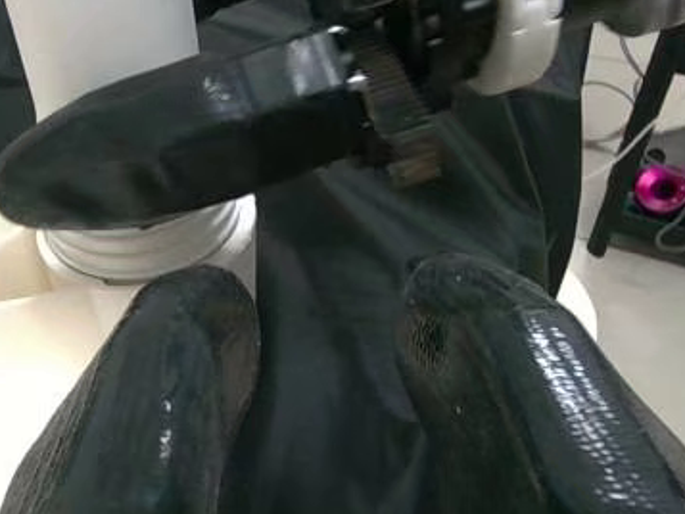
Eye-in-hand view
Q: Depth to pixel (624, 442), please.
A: The camera is separated from pixel (624, 442) by 2.5 inches.
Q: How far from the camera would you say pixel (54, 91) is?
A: Looking through the camera, pixel (54, 91) is about 6.4 inches away.
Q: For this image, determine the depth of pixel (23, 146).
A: Pixel (23, 146) lies at roughly 5.9 inches from the camera.
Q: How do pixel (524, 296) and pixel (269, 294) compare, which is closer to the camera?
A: For pixel (524, 296) versus pixel (269, 294), closer to the camera is pixel (524, 296).
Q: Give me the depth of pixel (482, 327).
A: From the viewpoint of this photo, pixel (482, 327) is 3.0 inches away.
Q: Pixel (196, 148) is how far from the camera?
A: Pixel (196, 148) sits 5.4 inches from the camera.
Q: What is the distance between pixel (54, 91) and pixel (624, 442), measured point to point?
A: In the real scene, pixel (54, 91) and pixel (624, 442) are separated by 5.5 inches, point to point.
